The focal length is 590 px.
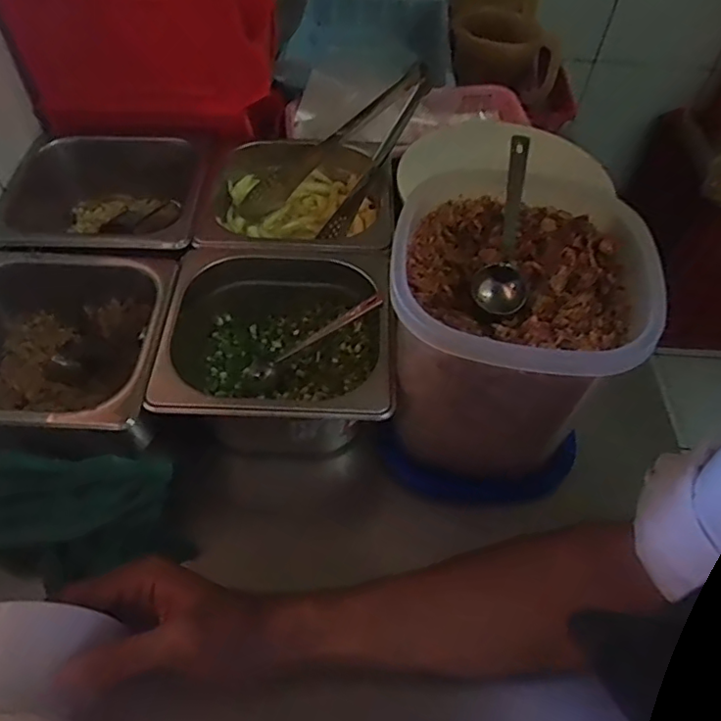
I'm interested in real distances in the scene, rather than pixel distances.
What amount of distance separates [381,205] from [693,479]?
0.365m

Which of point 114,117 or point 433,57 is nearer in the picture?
point 114,117

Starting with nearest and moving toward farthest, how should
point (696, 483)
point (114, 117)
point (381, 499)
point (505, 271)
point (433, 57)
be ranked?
point (696, 483), point (505, 271), point (381, 499), point (114, 117), point (433, 57)

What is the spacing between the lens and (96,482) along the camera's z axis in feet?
1.373

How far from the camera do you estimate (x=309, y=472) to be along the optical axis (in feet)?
1.598

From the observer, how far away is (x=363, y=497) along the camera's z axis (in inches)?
19.17

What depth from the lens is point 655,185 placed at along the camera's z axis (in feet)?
4.220

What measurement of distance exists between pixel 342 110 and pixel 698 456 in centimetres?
52.4

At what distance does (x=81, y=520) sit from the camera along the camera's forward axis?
0.407 metres

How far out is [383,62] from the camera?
92.7cm

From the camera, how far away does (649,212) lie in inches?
53.17

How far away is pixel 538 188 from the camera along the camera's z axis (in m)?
0.420

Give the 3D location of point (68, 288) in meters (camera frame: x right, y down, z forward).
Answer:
(-0.271, -0.067, 0.544)

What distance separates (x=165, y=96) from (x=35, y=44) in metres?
0.112

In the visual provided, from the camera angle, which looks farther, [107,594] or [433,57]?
[433,57]

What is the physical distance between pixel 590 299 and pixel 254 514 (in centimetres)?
31.3

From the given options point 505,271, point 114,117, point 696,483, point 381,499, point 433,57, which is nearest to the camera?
point 696,483

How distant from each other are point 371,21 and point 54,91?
1.731 ft

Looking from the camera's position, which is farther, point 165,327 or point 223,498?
point 223,498

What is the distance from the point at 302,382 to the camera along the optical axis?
0.493 meters

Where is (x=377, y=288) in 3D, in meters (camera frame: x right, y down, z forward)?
(0.014, -0.058, 0.471)

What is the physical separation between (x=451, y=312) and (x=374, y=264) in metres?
0.118

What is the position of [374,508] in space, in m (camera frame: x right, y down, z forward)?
(0.012, 0.123, 0.488)
